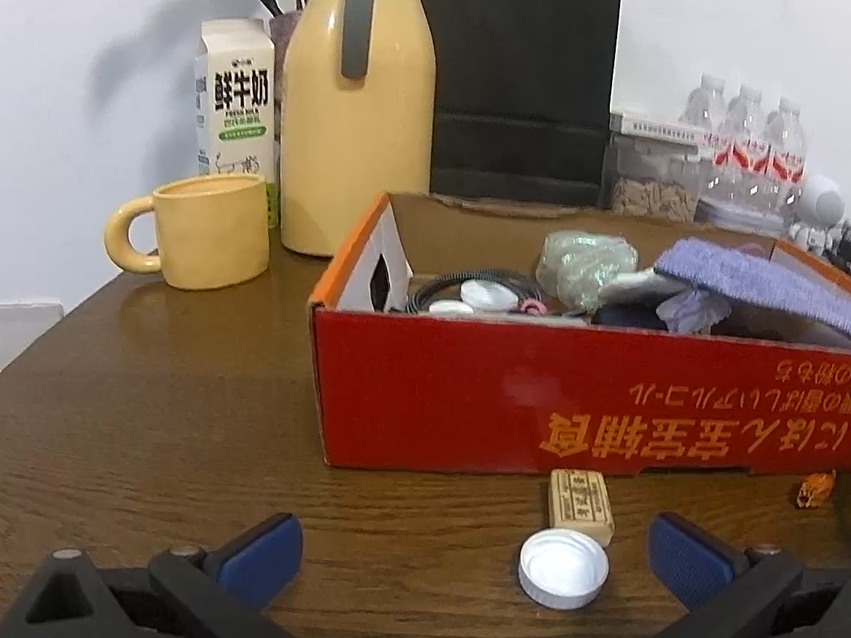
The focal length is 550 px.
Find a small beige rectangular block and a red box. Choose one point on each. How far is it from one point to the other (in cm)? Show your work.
Small beige rectangular block: pixel (578, 496), depth ≈ 20.0 cm
Red box: pixel (412, 391), depth ≈ 19.7 cm
Offset across the image ≈ 7.3 cm
Depth offset = 20.0 - 19.7 = 0.3 cm
Straight-line distance = sqrt(offset across the image^2 + depth offset^2) = sqrt(7.3^2 + 0.3^2) = 7.3 cm
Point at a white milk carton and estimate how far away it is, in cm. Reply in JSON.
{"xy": [234, 62], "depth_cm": 43.1}
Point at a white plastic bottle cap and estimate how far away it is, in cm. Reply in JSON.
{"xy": [562, 565], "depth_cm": 17.1}
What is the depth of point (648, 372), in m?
0.20
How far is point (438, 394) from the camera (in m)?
0.20
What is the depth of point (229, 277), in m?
0.39
